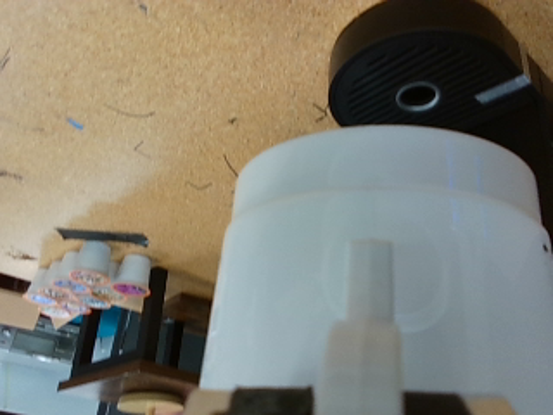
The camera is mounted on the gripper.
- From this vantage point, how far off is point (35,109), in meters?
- About 0.442 meters
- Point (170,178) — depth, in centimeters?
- About 52.5 centimeters
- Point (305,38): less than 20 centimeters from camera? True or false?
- False
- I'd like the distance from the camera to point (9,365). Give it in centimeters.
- About 232.7 centimeters
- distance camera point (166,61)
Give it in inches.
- About 14.9 inches
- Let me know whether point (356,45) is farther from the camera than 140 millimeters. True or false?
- True
